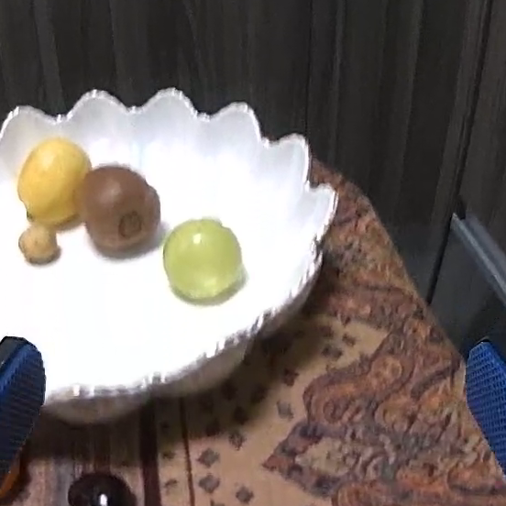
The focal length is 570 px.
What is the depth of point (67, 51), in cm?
76.8
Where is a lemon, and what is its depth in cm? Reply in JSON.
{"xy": [54, 168], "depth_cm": 37.4}
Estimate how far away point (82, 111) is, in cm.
43.1
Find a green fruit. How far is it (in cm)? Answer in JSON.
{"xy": [202, 251], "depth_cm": 32.1}
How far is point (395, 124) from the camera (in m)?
0.64
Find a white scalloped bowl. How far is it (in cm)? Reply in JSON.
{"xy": [120, 342], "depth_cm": 30.9}
